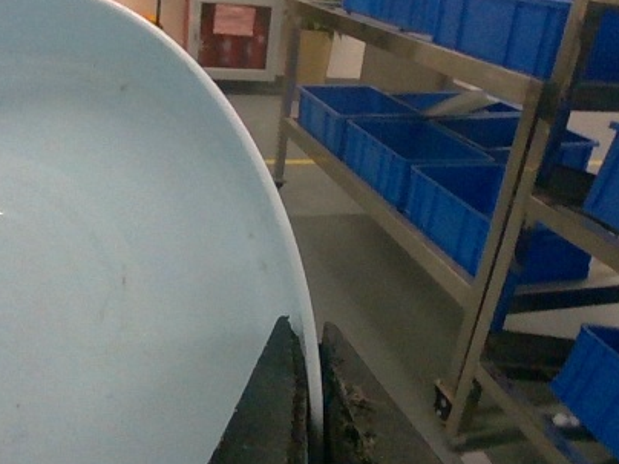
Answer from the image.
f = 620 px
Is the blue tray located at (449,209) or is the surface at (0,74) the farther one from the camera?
The blue tray located at (449,209).

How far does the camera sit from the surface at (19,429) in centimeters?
Approx. 11.9 centimeters.

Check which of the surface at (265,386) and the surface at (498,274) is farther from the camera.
The surface at (498,274).

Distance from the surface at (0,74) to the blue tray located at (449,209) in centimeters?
Approx. 157.7 centimeters.

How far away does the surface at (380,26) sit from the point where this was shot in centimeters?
Approx. 198.2 centimeters.

